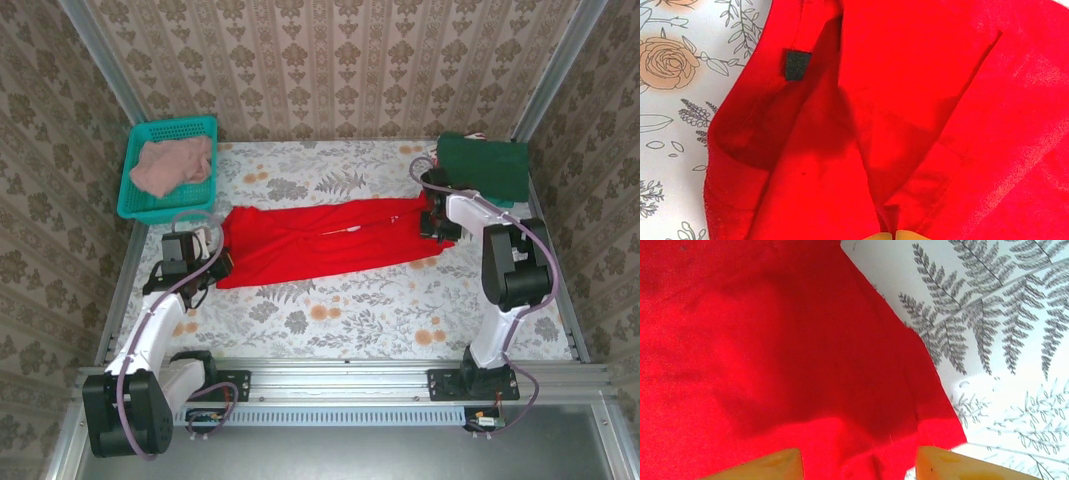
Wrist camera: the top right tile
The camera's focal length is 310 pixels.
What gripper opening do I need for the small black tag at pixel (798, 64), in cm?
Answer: Somewhere near 1.2 cm.
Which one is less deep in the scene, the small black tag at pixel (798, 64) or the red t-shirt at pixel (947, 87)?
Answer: It looks like the small black tag is nearer.
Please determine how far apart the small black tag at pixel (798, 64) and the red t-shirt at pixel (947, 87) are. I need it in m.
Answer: It comes to 0.102 m.
